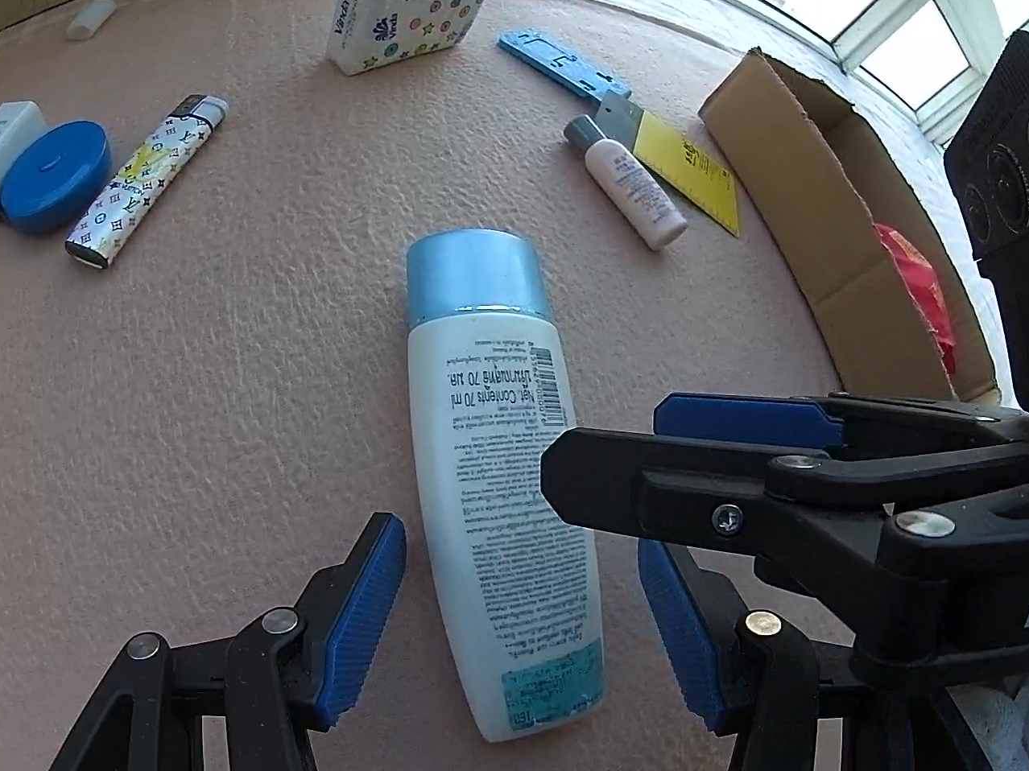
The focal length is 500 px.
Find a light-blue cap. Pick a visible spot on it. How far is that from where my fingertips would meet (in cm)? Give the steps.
Where the fingertips would meet: at (521, 521), depth ≈ 13.1 cm
Light-blue cap: at (478, 274), depth ≈ 13.3 cm
Forward = object depth - fingertip depth = 13.3 - 13.1 = 0.2 cm
Right of the fingertips ≈ -1.2 cm
Down from the fingertips ≈ -6.7 cm
Distance = sqrt(forward^2 + right^2 + down^2) = sqrt(0.2^2 + (-1.2)^2 + (-6.7)^2) = 6.8 cm
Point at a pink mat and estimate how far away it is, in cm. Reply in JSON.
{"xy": [158, 408], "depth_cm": 11.3}
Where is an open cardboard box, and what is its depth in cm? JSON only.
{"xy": [840, 231], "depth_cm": 20.8}
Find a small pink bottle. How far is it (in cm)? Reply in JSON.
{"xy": [631, 187], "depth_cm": 19.4}
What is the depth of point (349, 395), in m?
0.137
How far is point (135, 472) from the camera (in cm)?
10.5
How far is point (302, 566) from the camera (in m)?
0.116
